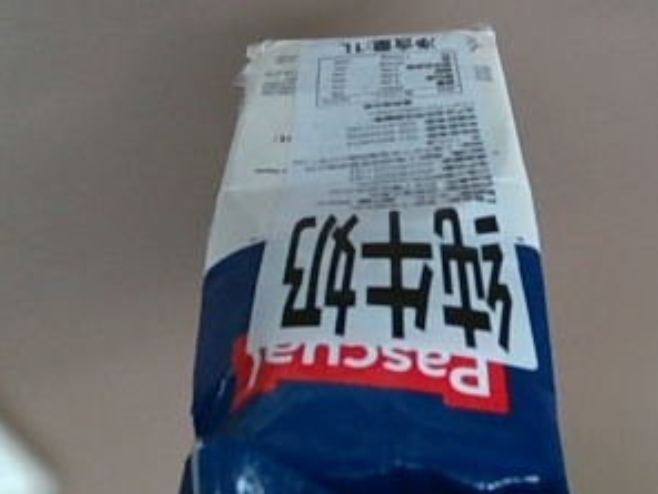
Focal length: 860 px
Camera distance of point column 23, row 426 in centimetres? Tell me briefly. Around 59.5 cm.
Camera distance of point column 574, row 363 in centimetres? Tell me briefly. Around 52.9 cm.
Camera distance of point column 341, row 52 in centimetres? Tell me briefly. Around 26.0 cm.
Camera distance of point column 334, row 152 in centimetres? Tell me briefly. Around 20.9 cm.
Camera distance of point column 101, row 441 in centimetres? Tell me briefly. Around 59.8 cm.
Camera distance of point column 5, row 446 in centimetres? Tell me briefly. Around 60.0 cm.
